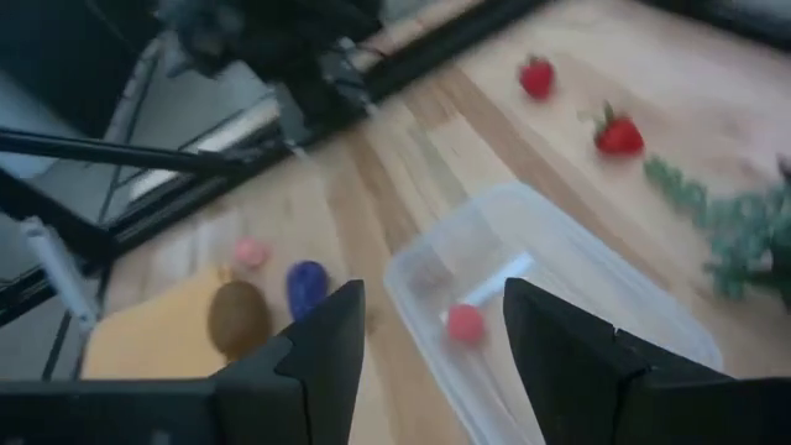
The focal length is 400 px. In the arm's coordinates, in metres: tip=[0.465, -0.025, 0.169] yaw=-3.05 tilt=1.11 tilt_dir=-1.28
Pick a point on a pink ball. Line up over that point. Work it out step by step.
Pink ball: pixel (251, 252)
Spot straight below the gripper: (526, 442)
Error right in the picture ≈ -0.238 m
Error up in the picture ≈ 0.192 m
Picture right, in the arm's axes = (cos(yaw), sin(yaw)) = (cos(-3.05), sin(-3.05)) = (-0.996, -0.091)
Picture up, in the arm's axes = (-sin(yaw), cos(yaw)) = (0.091, -0.996)
Move = error right · picture right + error up · picture up = -0.238 · (-0.996, -0.091) + 0.192 · (0.091, -0.996) = (0.255, -0.170) m
Target = tip + move = (0.465, -0.025) + (0.255, -0.170) = (0.720, -0.195) m
Length of the move = √(0.255² + (-0.170)²) = 0.306 m
Already lined up (within 0.02 m)? 0.306 ≥ 0.02, so no
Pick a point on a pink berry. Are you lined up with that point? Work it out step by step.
Pink berry: pixel (465, 320)
Spot straight below the gripper: (526, 442)
Error right in the picture ≈ -0.023 m
Error up in the picture ≈ 0.072 m
Picture right, in the arm's axes = (cos(yaw), sin(yaw)) = (cos(-3.05), sin(-3.05)) = (-0.996, -0.091)
Picture up, in the arm's axes = (-sin(yaw), cos(yaw)) = (0.091, -0.996)
Move = error right · picture right + error up · picture up = -0.023 · (-0.996, -0.091) + 0.072 · (0.091, -0.996) = (0.029, -0.070) m
Target = tip + move = (0.465, -0.025) + (0.029, -0.070) = (0.494, -0.095) m
Length of the move = √(0.029² + (-0.070)²) = 0.076 m
Lined up (within 0.02 m)? 0.076 ≥ 0.02, so no
